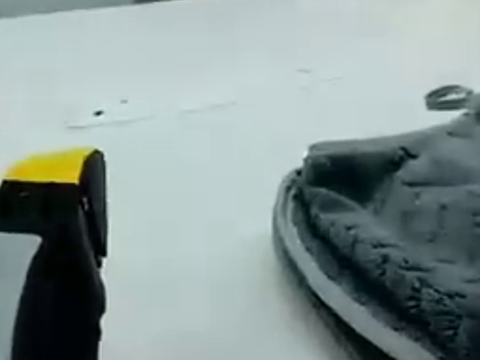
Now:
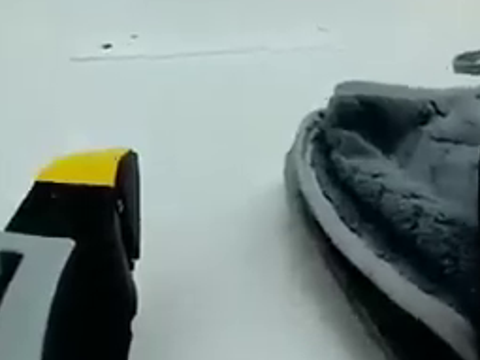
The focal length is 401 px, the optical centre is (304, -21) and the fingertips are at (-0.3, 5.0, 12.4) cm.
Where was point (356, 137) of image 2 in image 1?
[331, 193]
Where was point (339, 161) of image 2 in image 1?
[317, 216]
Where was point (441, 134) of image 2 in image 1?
[412, 178]
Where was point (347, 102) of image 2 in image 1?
[319, 162]
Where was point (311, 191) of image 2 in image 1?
[294, 247]
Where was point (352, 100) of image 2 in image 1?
[324, 160]
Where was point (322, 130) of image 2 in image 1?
[300, 189]
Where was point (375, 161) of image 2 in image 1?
[349, 213]
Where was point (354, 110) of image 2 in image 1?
[326, 169]
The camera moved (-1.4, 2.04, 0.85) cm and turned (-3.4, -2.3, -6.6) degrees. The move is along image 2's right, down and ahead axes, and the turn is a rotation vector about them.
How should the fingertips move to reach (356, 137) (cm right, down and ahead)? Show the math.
Same point in image 1: (331, 193)
Lens distortion: too large to triangulate
Estimated depth ~ 15.5 cm
Right of the camera ~ 2.1 cm
Down from the camera ~ 6.5 cm
From the fingertips = (right, down, depth) - fingertips = (2.1, 6.5, 15.5) - (-0.3, 5.0, 12.4) = (2.4, 1.5, 3.1) cm
Between the fingers? no
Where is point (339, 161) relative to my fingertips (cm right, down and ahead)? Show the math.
Same point in image 1: (317, 216)
Lens distortion: too large to triangulate
Estimated depth ~ 14.2 cm
Right of the camera ~ 1.3 cm
Down from the camera ~ 7.0 cm
From the fingertips = (right, down, depth) - fingertips = (1.3, 7.0, 14.2) - (-0.3, 5.0, 12.4) = (1.6, 2.0, 1.8) cm
Between the fingers? no
